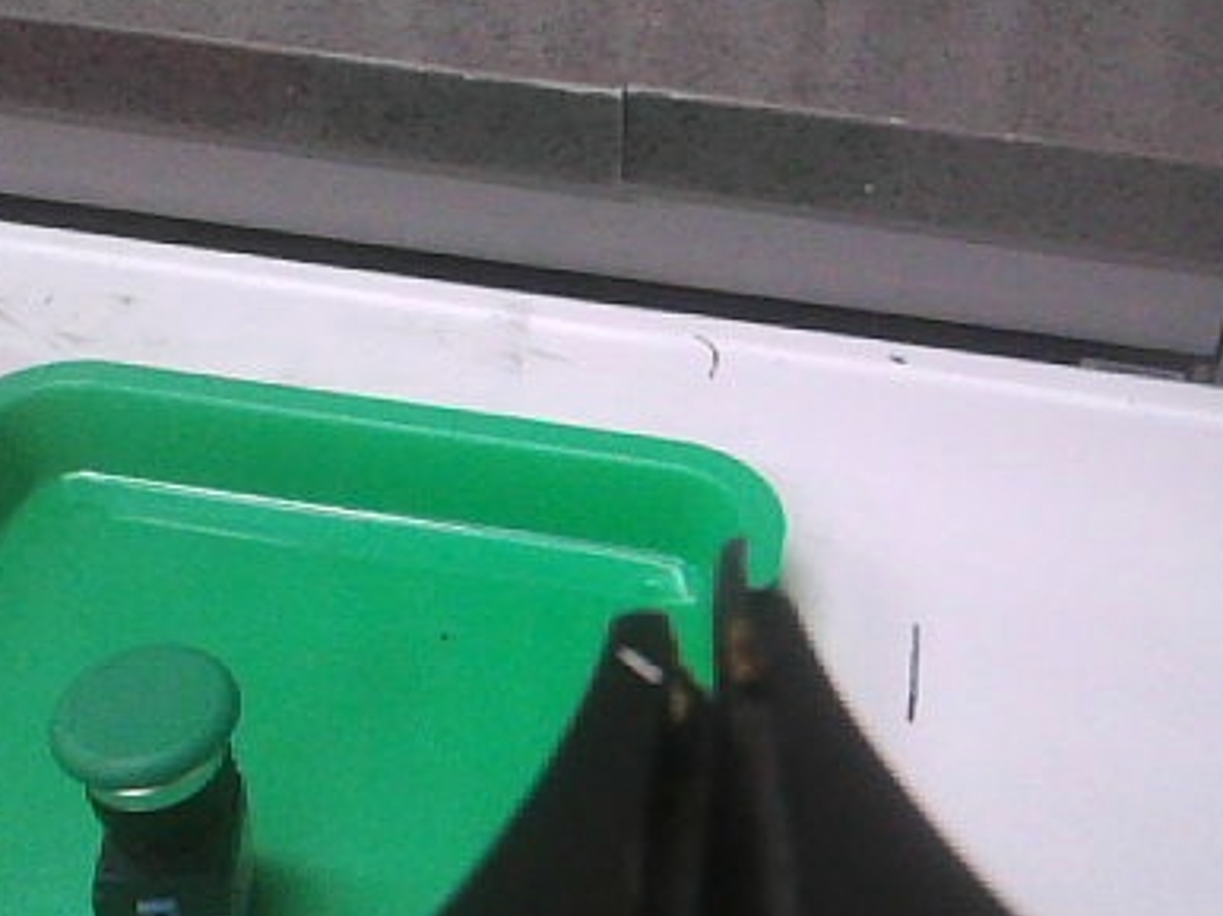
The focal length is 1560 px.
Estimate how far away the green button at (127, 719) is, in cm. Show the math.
True span: about 3.6 cm
Edge pixels: (55, 719), (236, 719)
Apparent span = 236 - 55 = 181 px
Distance = focal length * true span / apparent span = 1560 * 3.6 / 181 = 31.0 cm
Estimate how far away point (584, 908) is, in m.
0.075
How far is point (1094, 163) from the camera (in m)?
0.536
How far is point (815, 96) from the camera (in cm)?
55.6
